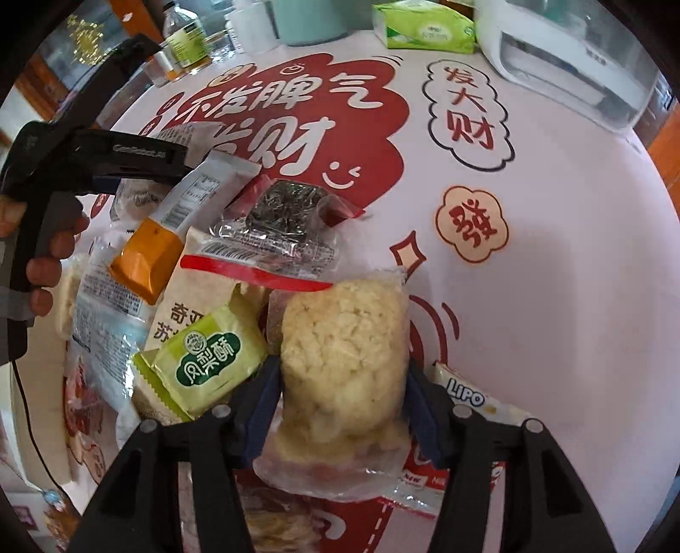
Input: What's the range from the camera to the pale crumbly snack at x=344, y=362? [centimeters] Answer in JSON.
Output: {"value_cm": 9.7}
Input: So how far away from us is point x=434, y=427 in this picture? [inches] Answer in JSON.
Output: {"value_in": 2.8}
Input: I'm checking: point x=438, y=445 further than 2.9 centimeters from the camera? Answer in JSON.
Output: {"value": true}
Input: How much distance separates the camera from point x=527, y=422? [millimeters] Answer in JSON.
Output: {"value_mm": 63}
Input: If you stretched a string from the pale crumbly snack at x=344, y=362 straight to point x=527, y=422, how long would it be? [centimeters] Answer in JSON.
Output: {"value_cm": 7.3}
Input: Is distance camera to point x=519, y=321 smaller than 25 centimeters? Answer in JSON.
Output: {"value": true}
